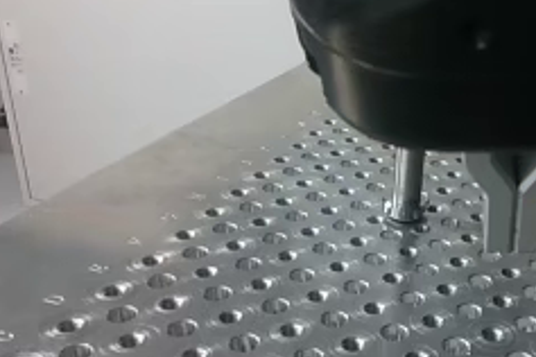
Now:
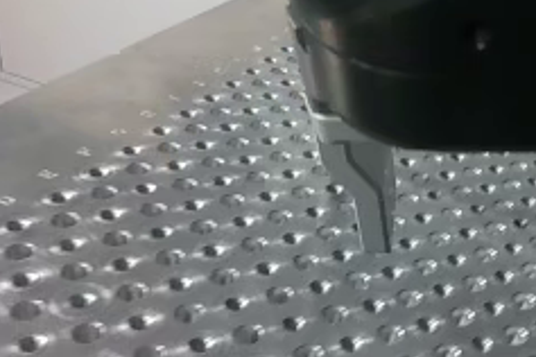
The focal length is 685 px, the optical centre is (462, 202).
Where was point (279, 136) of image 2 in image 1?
[339, 205]
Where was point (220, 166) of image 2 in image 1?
[283, 240]
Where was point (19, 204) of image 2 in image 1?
[71, 302]
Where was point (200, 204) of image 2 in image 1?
[268, 282]
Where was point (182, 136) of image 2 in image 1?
[237, 215]
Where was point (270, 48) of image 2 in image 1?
[313, 122]
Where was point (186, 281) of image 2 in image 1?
out of view
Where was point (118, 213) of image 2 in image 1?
[180, 301]
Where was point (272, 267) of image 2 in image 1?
[358, 342]
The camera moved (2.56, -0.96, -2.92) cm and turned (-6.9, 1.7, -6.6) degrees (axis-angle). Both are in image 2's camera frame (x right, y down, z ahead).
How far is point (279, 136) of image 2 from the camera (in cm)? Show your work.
In image 1: (339, 205)
Lens distortion: small
Corrected for the turn = (339, 205) rotated by (6.9, -1.7, 6.6) degrees = (322, 107)
Shift in x = 322 - 279 = 43 px
Pixels from centre = 322 - 462 = -140 px
Depth = (focal length * move right - pixels from centre * move ahead) / shift = (685 * 2.56 - (-140) * (-2.92)) / 43 = (1753.6 - 408.8) / 43 = 1344.8 / 43 = 31.3 cm
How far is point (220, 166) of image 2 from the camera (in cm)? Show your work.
In image 1: (283, 240)
Lens distortion: small
Corrected for the turn = (283, 240) rotated by (6.9, -1.7, 6.6) degrees = (262, 135)
Shift in x = 262 - 220 = 42 px
Pixels from centre = 262 - 462 = -200 px
Depth = (focal length * move right - pixels from centre * move ahead) / shift = (685 * 2.56 - (-200) * (-2.92)) / 42 = (1753.6 - 584) / 42 = 1169.6 / 42 = 27.8 cm
